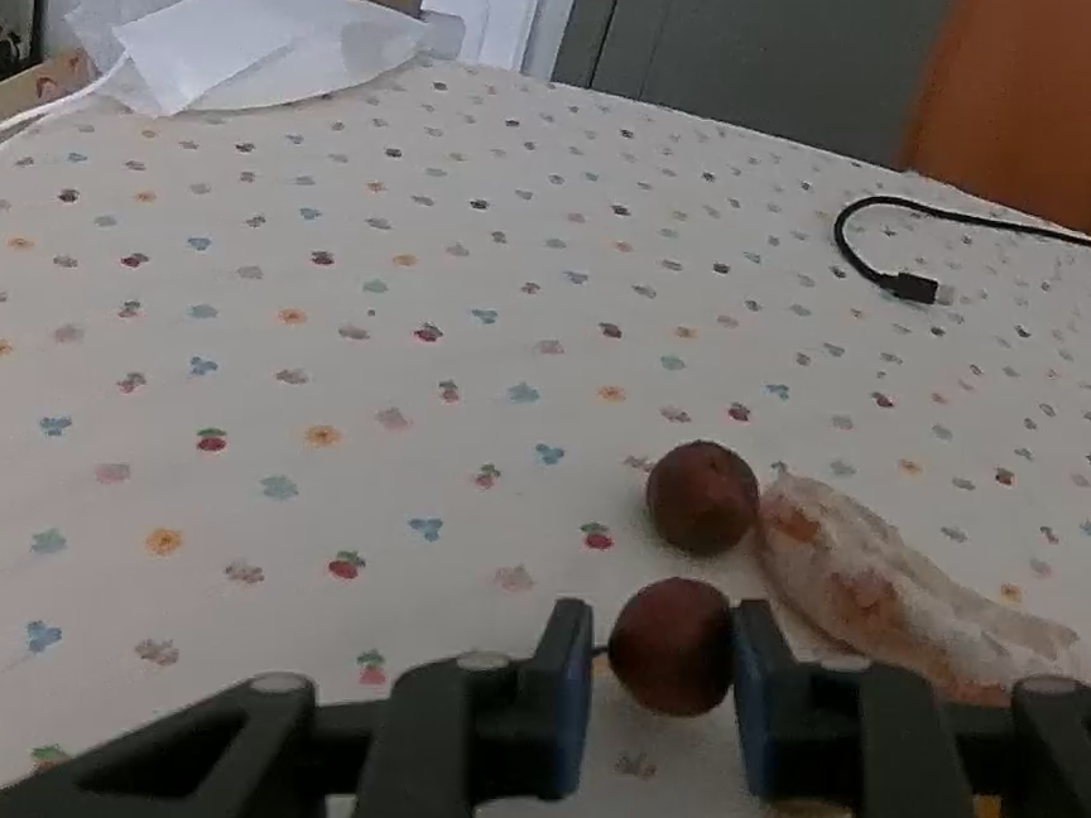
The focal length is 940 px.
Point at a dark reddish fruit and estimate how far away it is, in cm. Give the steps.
Position in the image: (674, 630)
Edge pixels: (669, 578), (669, 715)
Span in pixels = 715 - 578 = 137 px
True span ~ 2.2 cm
Depth = focal length * true span / span in pixels = 940 * 2.2 / 137 = 15.1 cm
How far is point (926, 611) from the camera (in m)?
0.186
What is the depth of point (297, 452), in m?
0.194
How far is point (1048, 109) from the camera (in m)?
0.688
